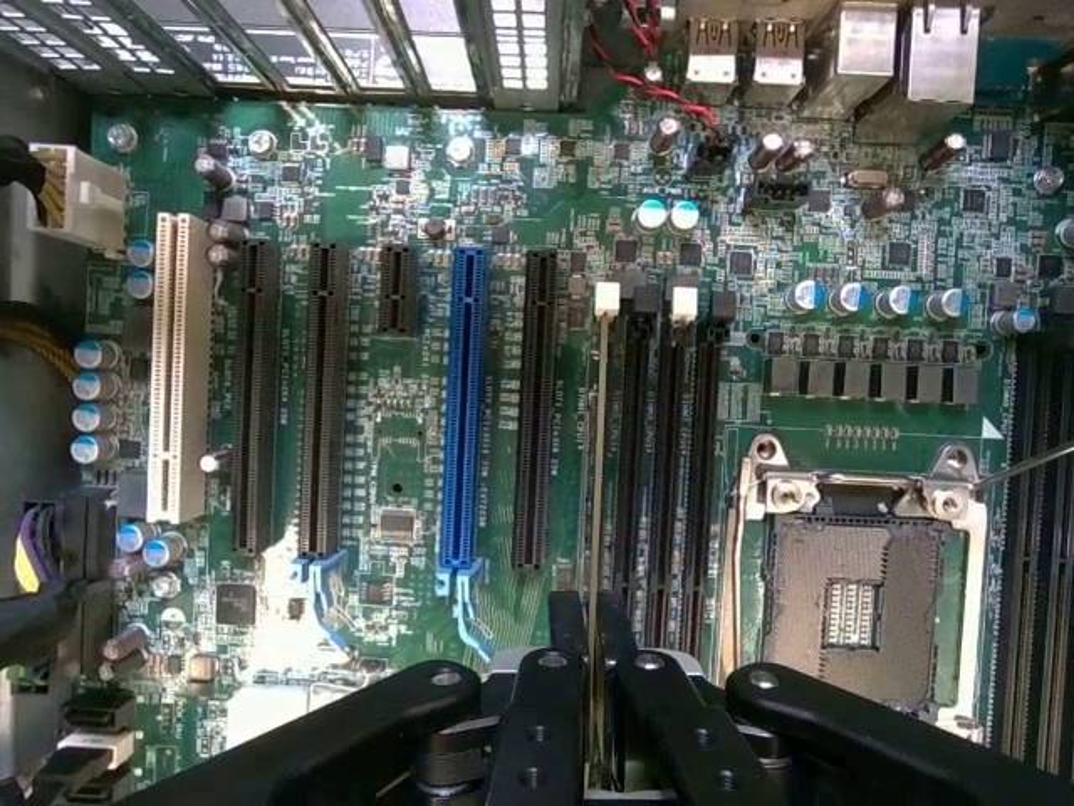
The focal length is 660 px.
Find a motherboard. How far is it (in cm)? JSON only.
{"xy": [453, 368], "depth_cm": 18.6}
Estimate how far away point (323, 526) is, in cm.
18.7
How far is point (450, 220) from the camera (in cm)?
19.3
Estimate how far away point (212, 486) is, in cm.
19.7
